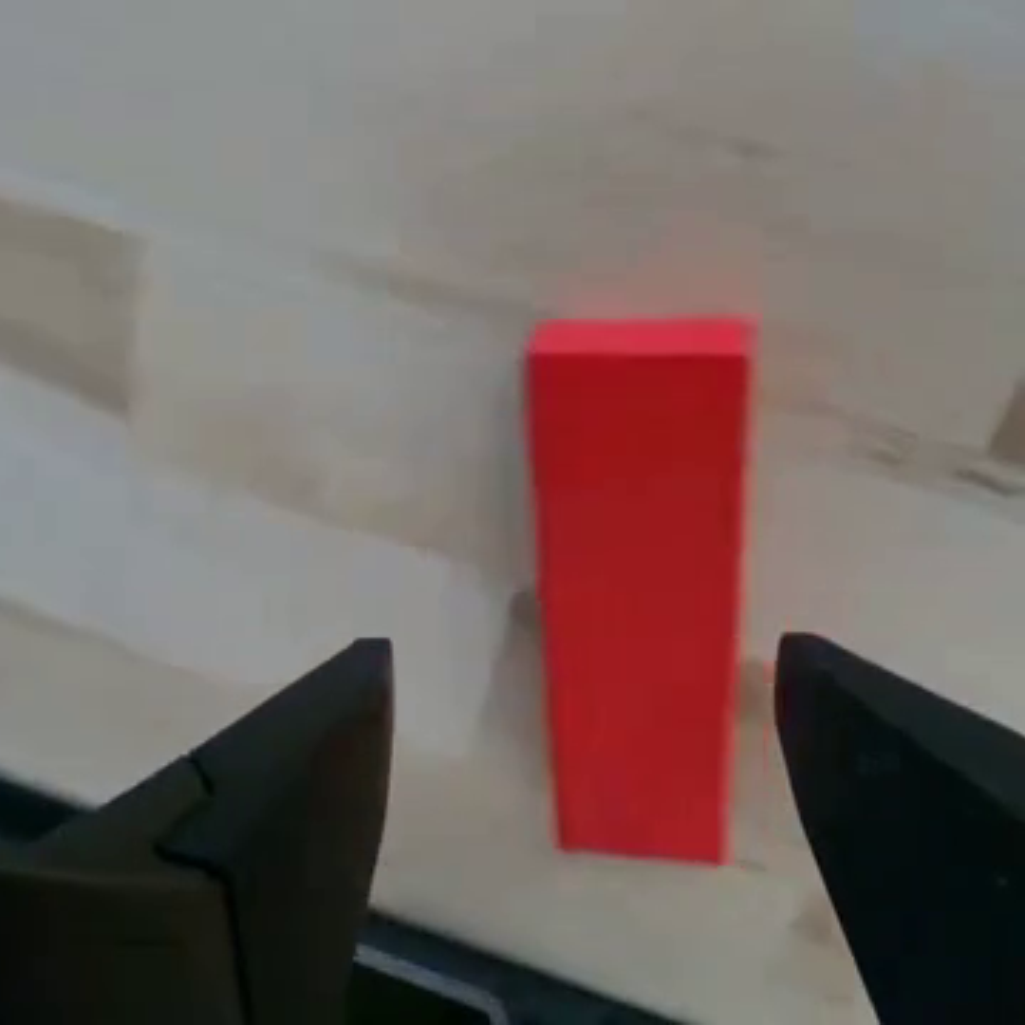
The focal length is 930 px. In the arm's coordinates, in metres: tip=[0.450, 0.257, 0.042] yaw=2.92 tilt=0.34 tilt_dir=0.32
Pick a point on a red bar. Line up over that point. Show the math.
Red bar: pixel (639, 382)
Spot straight below the gripper: (634, 557)
Gap right in the image ≈ -0.002 m
Gap up in the image ≈ 0.026 m
Image right, in the arm's axes = (cos(yaw), sin(yaw)) = (cos(2.92), sin(2.92)) = (-0.976, 0.220)
Image up, in the arm's axes = (-sin(yaw), cos(yaw)) = (-0.220, -0.976)
Move = gap right × image right + gap up × image up = -0.002 × (-0.976, 0.220) + 0.026 × (-0.220, -0.976) = (-0.004, -0.026) m
Target = tip + move = (0.450, 0.257) + (-0.004, -0.026) = (0.446, 0.231) m
Length of the move = √((-0.004)² + (-0.026)²) = 0.026 m
Already lined up (within 0.02 m)? 0.026 ≥ 0.02, so no
